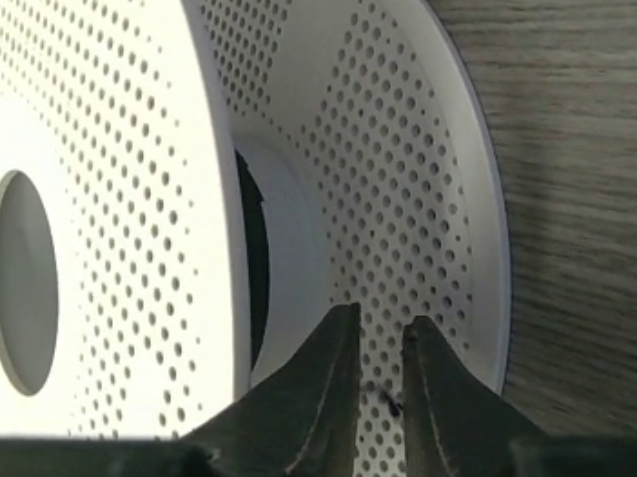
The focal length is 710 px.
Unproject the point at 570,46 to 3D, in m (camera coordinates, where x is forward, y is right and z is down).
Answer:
(0.131, 0.048, -0.037)

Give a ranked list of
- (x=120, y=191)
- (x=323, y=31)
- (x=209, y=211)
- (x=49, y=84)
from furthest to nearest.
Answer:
(x=323, y=31) → (x=49, y=84) → (x=120, y=191) → (x=209, y=211)

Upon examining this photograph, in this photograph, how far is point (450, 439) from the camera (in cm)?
8.0

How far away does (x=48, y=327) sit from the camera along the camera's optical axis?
0.170m

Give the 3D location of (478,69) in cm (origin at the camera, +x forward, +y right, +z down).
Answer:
(14.9, 3.4, -3.6)

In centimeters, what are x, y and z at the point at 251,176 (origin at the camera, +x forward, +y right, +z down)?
(19.2, -1.7, -1.6)

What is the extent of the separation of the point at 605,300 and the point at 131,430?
0.090 m

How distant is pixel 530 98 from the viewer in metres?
0.139

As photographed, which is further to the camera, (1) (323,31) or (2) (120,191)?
(1) (323,31)

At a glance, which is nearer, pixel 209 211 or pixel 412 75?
pixel 209 211

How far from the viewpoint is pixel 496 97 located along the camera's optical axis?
0.146 meters

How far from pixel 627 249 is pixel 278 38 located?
0.117 metres

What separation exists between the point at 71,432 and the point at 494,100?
0.113m

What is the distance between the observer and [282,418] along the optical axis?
3.53 inches

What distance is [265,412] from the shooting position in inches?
3.62

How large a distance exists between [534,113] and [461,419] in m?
0.074

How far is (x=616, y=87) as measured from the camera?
12.4cm

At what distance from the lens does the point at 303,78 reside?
0.192m

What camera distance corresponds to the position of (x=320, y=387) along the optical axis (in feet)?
0.332

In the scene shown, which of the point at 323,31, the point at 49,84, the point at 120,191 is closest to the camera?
the point at 120,191

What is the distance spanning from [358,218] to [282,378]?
79 mm

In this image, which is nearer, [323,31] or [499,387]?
[499,387]

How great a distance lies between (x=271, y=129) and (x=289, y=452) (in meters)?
0.138
